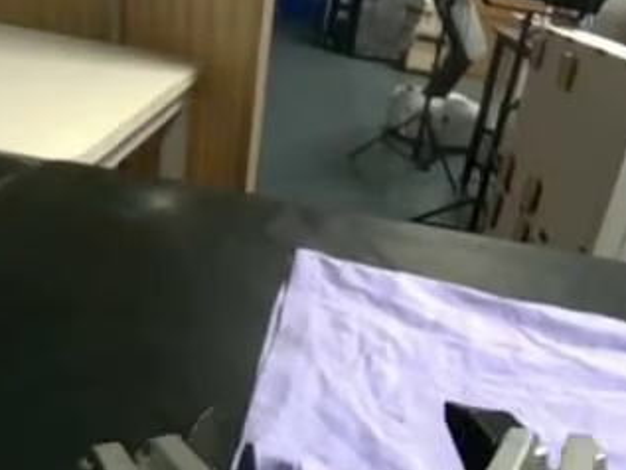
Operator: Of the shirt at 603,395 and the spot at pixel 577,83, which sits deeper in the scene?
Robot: The spot at pixel 577,83.
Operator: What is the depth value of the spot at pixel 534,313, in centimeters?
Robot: Roughly 43.6cm.
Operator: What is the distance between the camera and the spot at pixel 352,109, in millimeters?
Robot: Roughly 4291mm.
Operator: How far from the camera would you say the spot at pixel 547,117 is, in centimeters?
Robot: Roughly 160.1cm.
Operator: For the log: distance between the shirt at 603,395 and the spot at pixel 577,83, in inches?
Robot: Roughly 48.9in.
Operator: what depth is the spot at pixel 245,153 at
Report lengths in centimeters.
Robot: Roughly 105.3cm.
